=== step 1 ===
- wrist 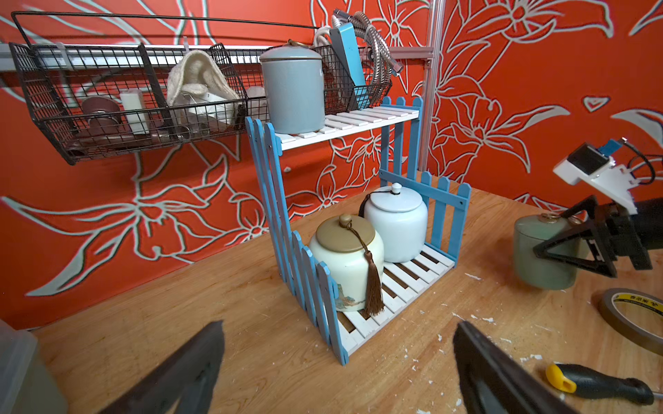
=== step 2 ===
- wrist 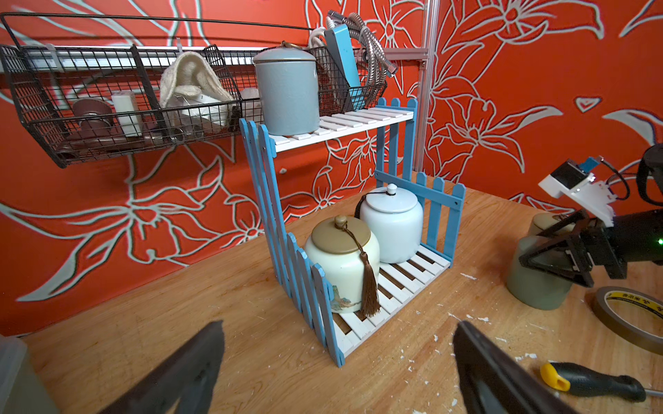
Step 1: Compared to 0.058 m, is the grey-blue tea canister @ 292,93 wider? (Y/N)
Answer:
Y.
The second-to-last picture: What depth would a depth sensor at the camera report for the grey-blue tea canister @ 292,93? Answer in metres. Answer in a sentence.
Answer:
The depth at the grey-blue tea canister @ 292,93 is 0.281 m.
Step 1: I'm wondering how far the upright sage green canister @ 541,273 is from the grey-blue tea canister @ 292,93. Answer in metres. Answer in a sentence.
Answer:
Between the grey-blue tea canister @ 292,93 and the upright sage green canister @ 541,273, the distance is 0.443 m.
